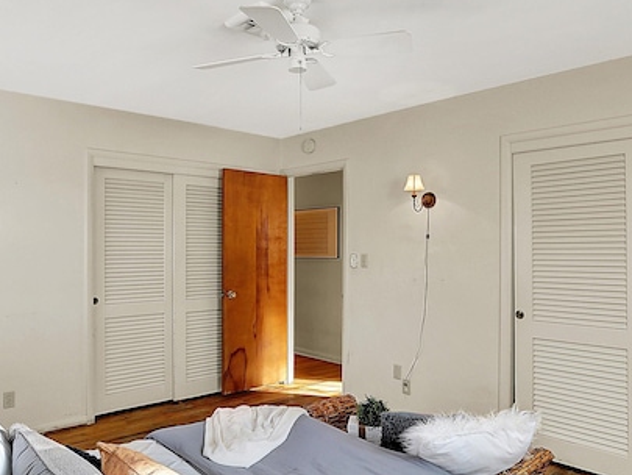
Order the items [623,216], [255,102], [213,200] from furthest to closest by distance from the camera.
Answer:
[213,200] > [255,102] > [623,216]

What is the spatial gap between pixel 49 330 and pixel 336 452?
2.65 m

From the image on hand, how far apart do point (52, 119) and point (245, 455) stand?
9.64 ft

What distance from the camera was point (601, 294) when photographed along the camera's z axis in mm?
3352

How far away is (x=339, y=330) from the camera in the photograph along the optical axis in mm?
6458

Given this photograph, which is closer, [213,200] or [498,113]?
[498,113]

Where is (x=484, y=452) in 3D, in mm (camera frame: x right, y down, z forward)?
(566, 727, 1852)

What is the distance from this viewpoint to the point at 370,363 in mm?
4455

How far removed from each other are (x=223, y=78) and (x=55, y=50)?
1.01 meters

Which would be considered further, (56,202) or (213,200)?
(213,200)

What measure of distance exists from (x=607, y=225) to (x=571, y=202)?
0.82 ft

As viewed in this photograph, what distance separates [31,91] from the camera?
3.64 metres

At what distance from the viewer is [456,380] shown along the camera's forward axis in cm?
390

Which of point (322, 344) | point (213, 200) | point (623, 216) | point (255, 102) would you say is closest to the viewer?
point (623, 216)

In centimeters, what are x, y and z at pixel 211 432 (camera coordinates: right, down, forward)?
(-45, 83, 226)

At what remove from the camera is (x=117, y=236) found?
4.29 metres

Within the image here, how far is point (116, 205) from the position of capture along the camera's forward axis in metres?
4.29

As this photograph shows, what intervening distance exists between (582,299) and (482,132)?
50.3 inches

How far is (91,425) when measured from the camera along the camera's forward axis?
154 inches

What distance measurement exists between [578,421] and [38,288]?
12.1 feet

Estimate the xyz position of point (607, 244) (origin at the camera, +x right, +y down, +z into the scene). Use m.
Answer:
(1.71, 0.05, 3.33)

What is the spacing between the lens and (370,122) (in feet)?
14.9
